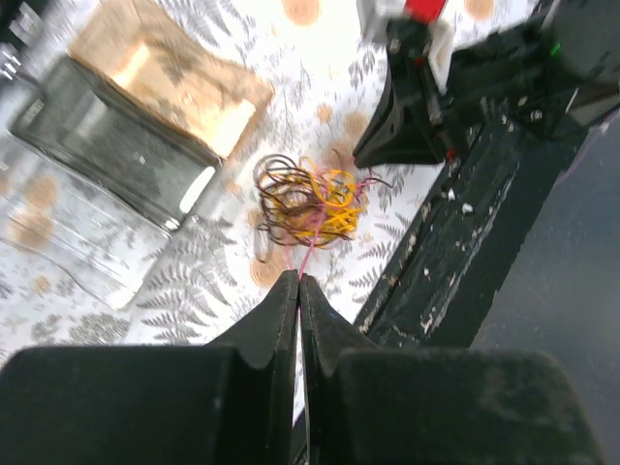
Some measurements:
distance camera the spot at 521,77
I need it in cm.
24.6 centimeters.
how far away is the spot at 473,52 from the camera in this shot
I need it in cm.
25.6 centimeters.
camera to the spot at 176,292 distance pls
I need it in cm.
39.4 centimeters.
Please report how much more distance separates the camera from the spot at 113,181 than from the spot at 285,291. I need it in cm.
26.3 centimeters.
